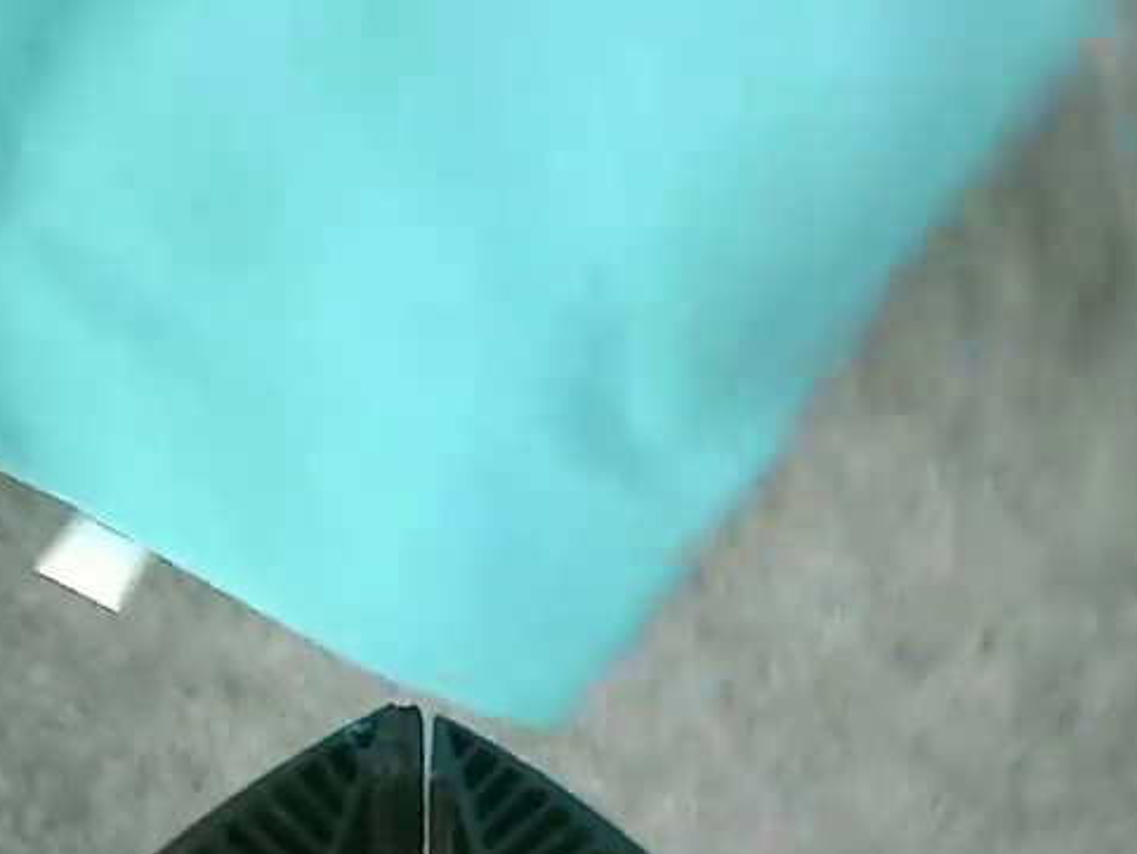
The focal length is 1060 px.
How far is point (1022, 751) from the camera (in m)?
0.230
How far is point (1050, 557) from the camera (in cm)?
21.1
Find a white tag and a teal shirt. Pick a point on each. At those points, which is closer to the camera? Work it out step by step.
White tag: at (90, 562), depth ≈ 21.4 cm
Teal shirt: at (378, 310), depth ≈ 19.3 cm
Compare the depths: 19.3 < 21.4
Closer to the camera: teal shirt
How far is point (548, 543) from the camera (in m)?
0.211
